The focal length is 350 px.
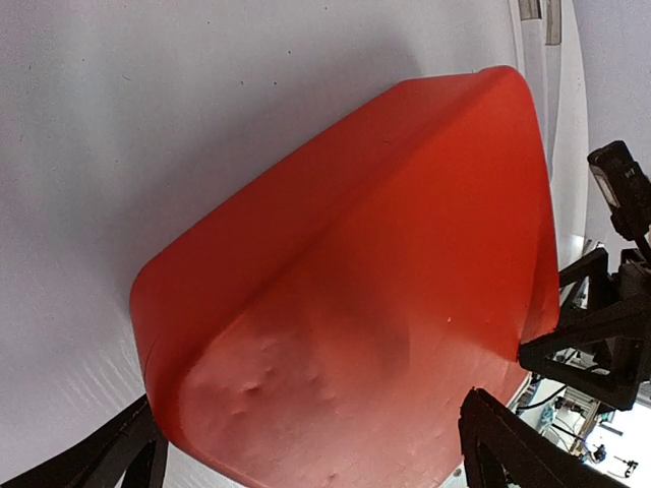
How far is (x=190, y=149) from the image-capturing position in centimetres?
11.6

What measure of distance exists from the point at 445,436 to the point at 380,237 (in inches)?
4.79

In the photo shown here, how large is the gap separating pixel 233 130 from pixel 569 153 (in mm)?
424

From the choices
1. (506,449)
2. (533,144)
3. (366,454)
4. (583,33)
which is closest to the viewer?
(506,449)

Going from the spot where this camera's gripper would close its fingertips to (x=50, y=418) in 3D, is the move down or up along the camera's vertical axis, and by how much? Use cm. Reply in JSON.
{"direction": "down", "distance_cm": 2.1}

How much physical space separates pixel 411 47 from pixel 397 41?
11 mm

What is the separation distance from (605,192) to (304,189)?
200mm

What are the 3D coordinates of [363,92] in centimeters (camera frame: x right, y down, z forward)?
(2.3, -6.9, 15.3)

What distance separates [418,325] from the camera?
109mm

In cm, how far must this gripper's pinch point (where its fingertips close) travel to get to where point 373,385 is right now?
2.2

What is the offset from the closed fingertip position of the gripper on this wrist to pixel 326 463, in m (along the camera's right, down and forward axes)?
(0.004, 0.023, 0.007)

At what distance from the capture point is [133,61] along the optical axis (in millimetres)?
97

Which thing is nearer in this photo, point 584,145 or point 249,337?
point 249,337

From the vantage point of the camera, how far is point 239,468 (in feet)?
0.265

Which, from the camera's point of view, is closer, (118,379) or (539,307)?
(118,379)

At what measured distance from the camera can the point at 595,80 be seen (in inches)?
14.69

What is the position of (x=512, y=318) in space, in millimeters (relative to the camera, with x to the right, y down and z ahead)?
(98, 40, 152)

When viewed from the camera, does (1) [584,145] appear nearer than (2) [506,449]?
No

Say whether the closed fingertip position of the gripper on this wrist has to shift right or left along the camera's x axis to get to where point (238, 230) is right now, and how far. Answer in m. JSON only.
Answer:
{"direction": "left", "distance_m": 0.023}

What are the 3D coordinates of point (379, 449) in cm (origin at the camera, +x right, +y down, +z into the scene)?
(2.5, 8.2, 11.6)

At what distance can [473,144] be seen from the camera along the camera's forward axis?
0.354 feet

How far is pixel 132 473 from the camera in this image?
74 mm

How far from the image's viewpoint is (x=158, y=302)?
0.298 feet

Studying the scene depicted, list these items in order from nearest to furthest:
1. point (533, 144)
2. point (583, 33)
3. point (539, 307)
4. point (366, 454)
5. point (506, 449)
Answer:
1. point (506, 449)
2. point (366, 454)
3. point (533, 144)
4. point (539, 307)
5. point (583, 33)

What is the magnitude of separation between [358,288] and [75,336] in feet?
0.338

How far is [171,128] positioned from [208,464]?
107 millimetres

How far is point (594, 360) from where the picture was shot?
1.114ft
